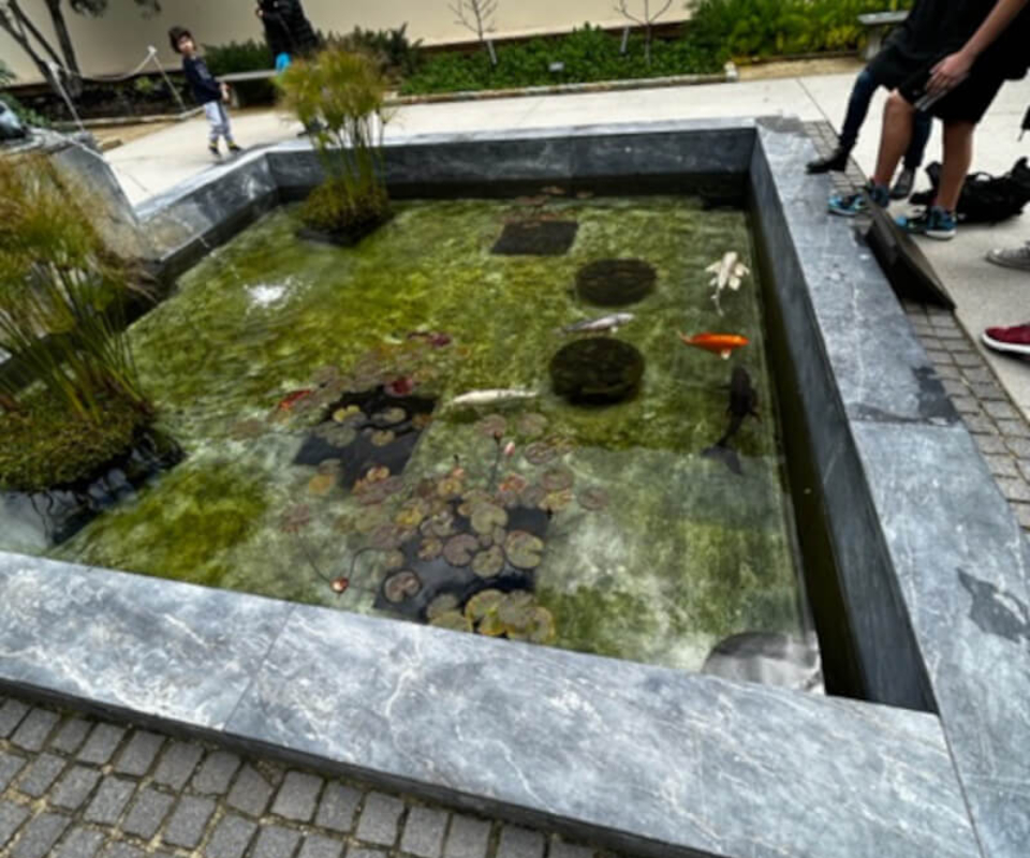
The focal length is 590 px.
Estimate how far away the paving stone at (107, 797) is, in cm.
161.3
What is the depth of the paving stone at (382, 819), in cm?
148.8
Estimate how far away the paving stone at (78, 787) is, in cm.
165.3
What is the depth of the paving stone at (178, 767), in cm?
166.0
